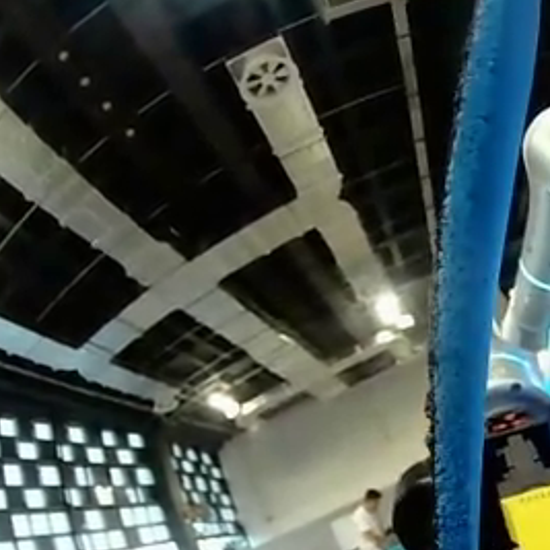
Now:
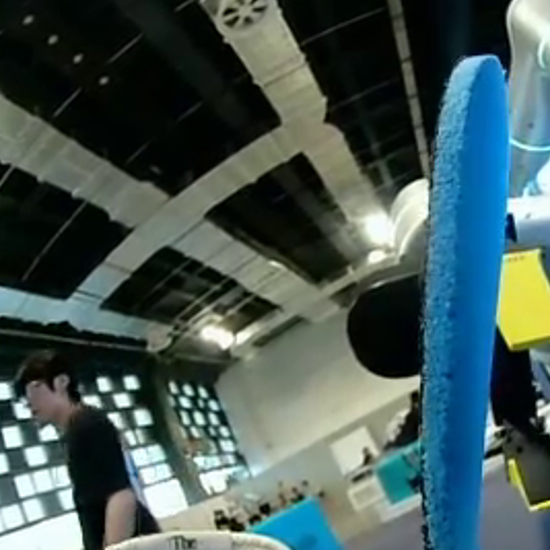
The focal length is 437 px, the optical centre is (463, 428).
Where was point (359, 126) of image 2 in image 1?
[372, 205]
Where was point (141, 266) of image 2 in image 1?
[153, 326]
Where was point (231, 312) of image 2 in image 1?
[239, 381]
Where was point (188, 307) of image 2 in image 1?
[196, 373]
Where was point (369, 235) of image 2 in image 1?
[378, 315]
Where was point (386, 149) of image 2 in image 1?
[397, 229]
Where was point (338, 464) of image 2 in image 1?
[338, 543]
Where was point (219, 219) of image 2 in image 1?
[232, 288]
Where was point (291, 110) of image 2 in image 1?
[307, 184]
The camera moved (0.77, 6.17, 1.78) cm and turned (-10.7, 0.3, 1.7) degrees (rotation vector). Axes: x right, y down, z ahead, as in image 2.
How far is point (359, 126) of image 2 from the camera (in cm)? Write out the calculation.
In image 1: (372, 205)
Lens distortion: too large to triangulate
Depth by eye ≈ 458.4 cm
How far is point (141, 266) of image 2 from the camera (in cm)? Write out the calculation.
In image 1: (153, 326)
Lens distortion: too large to triangulate
Depth by eye ≈ 486.3 cm
